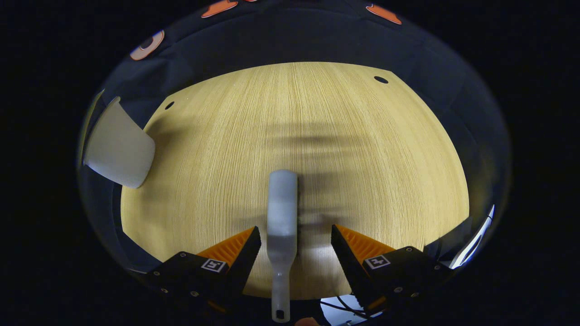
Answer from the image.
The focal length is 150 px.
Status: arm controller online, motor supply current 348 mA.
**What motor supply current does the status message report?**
The reported motor supply current is 348 mA.

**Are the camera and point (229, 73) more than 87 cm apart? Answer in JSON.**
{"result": false}

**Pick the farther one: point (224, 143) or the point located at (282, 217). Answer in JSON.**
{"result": "point (224, 143)"}

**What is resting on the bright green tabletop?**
The tabletop is light wood-coloured, not green.

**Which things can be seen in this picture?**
A wood-grain tabletop, a whitish cup-shaped container, a grey object with a handle, and a gripper with orange and black fingers are in view.

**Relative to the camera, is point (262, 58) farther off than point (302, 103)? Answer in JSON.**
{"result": true}

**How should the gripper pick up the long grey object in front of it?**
Close the fingers gently around its narrow handle and lift it straight up.

